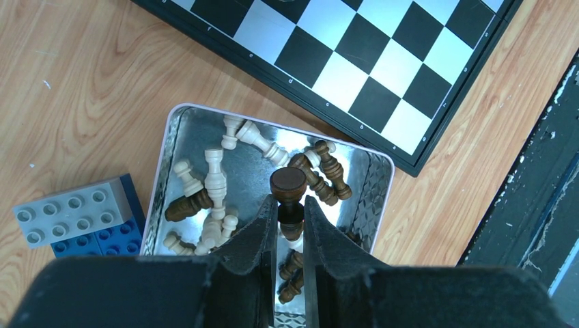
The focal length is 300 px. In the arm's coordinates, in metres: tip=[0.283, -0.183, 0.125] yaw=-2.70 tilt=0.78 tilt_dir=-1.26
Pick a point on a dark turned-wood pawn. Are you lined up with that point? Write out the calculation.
Dark turned-wood pawn: pixel (186, 206)
Going straight down, the gripper lands at: (275, 171)
Error right in the picture ≈ -0.072 m
Error up in the picture ≈ -0.026 m
Picture right, in the arm's axes = (cos(yaw), sin(yaw)) = (cos(-2.70), sin(-2.70)) = (-0.904, -0.427)
Picture up, in the arm's axes = (-sin(yaw), cos(yaw)) = (0.427, -0.904)
Move = error right × picture right + error up × picture up = -0.072 × (-0.904, -0.427) + (-0.026) × (0.427, -0.904) = (0.054, 0.054) m
New position = tip + move = (0.283, -0.183) + (0.054, 0.054) = (0.337, -0.129) m
Distance to move = √(0.054² + 0.054²) = 0.076 m
Lined up (within 0.02 m)? 0.076 ≥ 0.02, so no
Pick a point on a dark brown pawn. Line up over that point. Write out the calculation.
Dark brown pawn: pixel (332, 169)
Going straight down, the gripper lands at: (275, 171)
Error right in the picture ≈ 0.046 m
Error up in the picture ≈ 0.005 m
Picture right, in the arm's axes = (cos(yaw), sin(yaw)) = (cos(-2.70), sin(-2.70)) = (-0.904, -0.427)
Picture up, in the arm's axes = (-sin(yaw), cos(yaw)) = (0.427, -0.904)
Move = error right × picture right + error up × picture up = 0.046 × (-0.904, -0.427) + 0.005 × (0.427, -0.904) = (-0.039, -0.024) m
New position = tip + move = (0.283, -0.183) + (-0.039, -0.024) = (0.244, -0.207) m
Distance to move = √((-0.039)² + (-0.024)²) = 0.046 m
Lined up to begin with (within 0.02 m)? 0.046 ≥ 0.02, so no
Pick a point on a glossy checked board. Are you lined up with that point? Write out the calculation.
Glossy checked board: pixel (375, 61)
Going straight down, the gripper lands at: (275, 171)
Error right in the picture ≈ 0.081 m
Error up in the picture ≈ 0.093 m
Picture right, in the arm's axes = (cos(yaw), sin(yaw)) = (cos(-2.70), sin(-2.70)) = (-0.904, -0.427)
Picture up, in the arm's axes = (-sin(yaw), cos(yaw)) = (0.427, -0.904)
Move = error right × picture right + error up × picture up = 0.081 × (-0.904, -0.427) + 0.093 × (0.427, -0.904) = (-0.034, -0.119) m
New position = tip + move = (0.283, -0.183) + (-0.034, -0.119) = (0.249, -0.302) m
Distance to move = √((-0.034)² + (-0.119)²) = 0.124 m
Lined up (within 0.02 m)? 0.124 ≥ 0.02, so no
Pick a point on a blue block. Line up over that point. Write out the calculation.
Blue block: pixel (81, 245)
Going straight down, the gripper lands at: (275, 171)
Error right in the picture ≈ -0.149 m
Error up in the picture ≈ -0.053 m
Picture right, in the arm's axes = (cos(yaw), sin(yaw)) = (cos(-2.70), sin(-2.70)) = (-0.904, -0.427)
Picture up, in the arm's axes = (-sin(yaw), cos(yaw)) = (0.427, -0.904)
Move = error right × picture right + error up × picture up = -0.149 × (-0.904, -0.427) + (-0.053) × (0.427, -0.904) = (0.112, 0.112) m
New position = tip + move = (0.283, -0.183) + (0.112, 0.112) = (0.395, -0.071) m
Distance to move = √(0.112² + 0.112²) = 0.158 m
Lined up to begin with (within 0.02 m)? 0.158 ≥ 0.02, so no
